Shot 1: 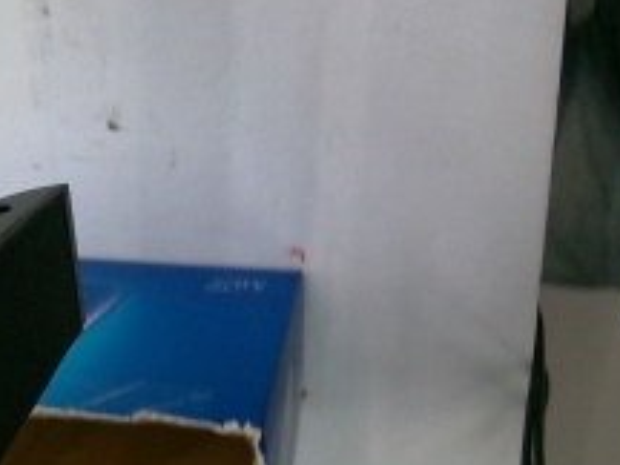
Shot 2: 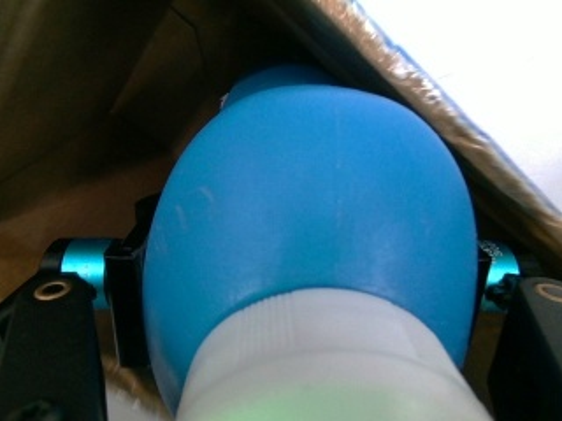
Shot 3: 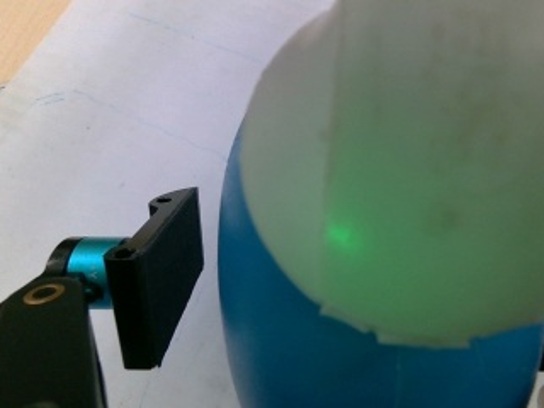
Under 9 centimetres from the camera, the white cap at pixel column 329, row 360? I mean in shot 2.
yes
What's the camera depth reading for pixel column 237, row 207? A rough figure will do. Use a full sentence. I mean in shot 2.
Pixel column 237, row 207 lies at roughly 7 centimetres from the camera.
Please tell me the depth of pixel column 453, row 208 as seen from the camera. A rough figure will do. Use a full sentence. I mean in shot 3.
The z-distance from the camera to pixel column 453, row 208 is 7 centimetres.
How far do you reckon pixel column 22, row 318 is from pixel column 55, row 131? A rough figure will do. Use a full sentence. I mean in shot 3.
The real-world distance between pixel column 22, row 318 and pixel column 55, row 131 is approximately 24 centimetres.
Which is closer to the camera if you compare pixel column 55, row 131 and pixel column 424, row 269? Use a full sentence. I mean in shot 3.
When pixel column 55, row 131 and pixel column 424, row 269 are compared by distance to the camera, the closer is pixel column 424, row 269.
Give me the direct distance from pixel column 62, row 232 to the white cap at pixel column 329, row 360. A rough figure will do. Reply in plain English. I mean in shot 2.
Straight-line distance, pixel column 62, row 232 to the white cap at pixel column 329, row 360: 10 centimetres.
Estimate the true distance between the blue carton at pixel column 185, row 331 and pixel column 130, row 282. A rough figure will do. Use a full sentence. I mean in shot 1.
The distance from the blue carton at pixel column 185, row 331 to pixel column 130, row 282 is 7 centimetres.
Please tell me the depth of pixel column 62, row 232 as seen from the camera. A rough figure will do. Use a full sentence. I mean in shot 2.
Measured from the camera, pixel column 62, row 232 is 12 centimetres away.
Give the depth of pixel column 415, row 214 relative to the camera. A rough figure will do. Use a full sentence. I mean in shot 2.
Pixel column 415, row 214 appears at a camera distance of 7 centimetres.
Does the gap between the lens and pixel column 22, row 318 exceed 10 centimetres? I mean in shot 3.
no
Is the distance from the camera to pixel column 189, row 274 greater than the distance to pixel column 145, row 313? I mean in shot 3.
yes
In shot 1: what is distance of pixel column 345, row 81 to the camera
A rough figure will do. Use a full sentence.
Looking through the camera, pixel column 345, row 81 is about 35 centimetres away.
